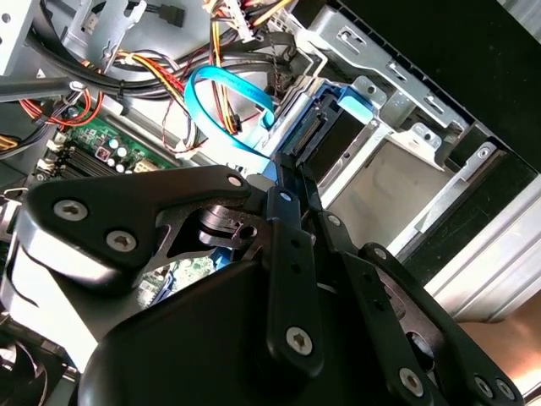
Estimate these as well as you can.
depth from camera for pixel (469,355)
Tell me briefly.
Along the camera's viewing axis, pixel (469,355) is 88 millimetres out.
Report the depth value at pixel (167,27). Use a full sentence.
In this image, the depth of pixel (167,27) is roughly 276 millimetres.
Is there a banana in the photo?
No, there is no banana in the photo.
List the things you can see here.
I can see a black gripper, a bright blue band-like cable, bundles of coloured wires, a green circuit board and metal brackets.
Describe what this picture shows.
A black robotic gripper reaches into the open inside of an electronic device, which looks like a computer case full of wires and metal brackets.
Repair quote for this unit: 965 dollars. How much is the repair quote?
The repair quote is 965 dollars.
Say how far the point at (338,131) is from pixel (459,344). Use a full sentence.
The actual distance between the point at (338,131) and pixel (459,344) is close to 103 millimetres.
